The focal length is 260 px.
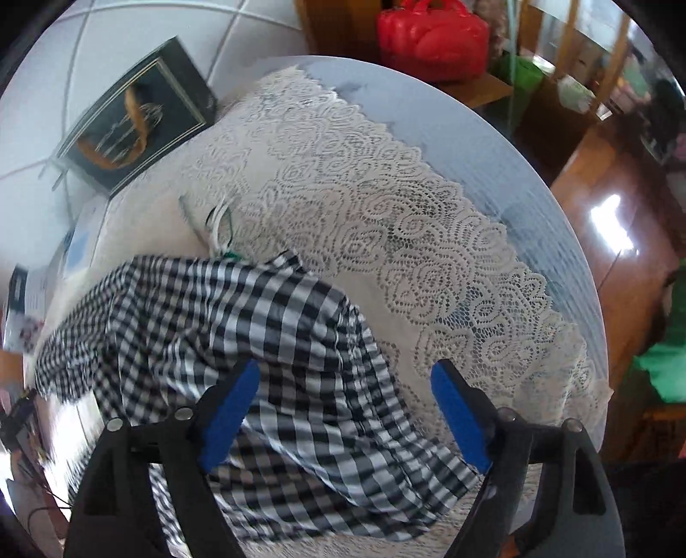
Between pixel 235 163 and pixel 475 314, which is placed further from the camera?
pixel 235 163

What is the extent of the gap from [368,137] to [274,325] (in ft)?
0.708

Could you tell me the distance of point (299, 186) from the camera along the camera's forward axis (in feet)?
0.799

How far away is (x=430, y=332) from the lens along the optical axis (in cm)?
18.8

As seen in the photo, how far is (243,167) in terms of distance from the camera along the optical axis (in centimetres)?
26.7

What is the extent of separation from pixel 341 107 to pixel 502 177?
20.7 cm

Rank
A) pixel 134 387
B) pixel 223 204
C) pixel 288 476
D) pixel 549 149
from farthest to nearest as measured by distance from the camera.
pixel 549 149, pixel 223 204, pixel 134 387, pixel 288 476

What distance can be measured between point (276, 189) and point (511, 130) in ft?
3.797

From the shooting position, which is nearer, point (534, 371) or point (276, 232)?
point (534, 371)

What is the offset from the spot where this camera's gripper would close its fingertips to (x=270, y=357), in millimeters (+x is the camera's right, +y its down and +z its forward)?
(-48, 6, 34)

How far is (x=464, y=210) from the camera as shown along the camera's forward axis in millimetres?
209

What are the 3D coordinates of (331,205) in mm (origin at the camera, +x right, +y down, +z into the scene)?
(-11, -77, 231)

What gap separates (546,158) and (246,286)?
1354mm

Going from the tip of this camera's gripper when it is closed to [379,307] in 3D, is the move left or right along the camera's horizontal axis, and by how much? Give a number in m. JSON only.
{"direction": "right", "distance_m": 0.026}

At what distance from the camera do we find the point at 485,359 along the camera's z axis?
17.5cm

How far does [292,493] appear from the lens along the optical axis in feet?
0.476

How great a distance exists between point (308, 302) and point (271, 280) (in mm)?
30

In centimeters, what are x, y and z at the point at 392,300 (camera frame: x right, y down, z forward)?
(3.7, 0.7, 19.9)

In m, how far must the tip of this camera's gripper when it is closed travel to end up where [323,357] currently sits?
0.038

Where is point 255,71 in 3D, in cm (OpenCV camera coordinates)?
(-16.8, -41.8, 35.5)

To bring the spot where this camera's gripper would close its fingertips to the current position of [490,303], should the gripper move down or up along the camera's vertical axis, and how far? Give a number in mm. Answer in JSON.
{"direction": "up", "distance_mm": 26}

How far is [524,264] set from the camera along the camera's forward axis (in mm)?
188

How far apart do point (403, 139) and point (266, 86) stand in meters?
0.265

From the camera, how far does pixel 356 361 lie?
174 millimetres

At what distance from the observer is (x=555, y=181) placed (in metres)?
0.860

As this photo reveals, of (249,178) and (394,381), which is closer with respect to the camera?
(394,381)

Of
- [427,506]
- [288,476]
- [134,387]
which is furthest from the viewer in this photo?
[134,387]
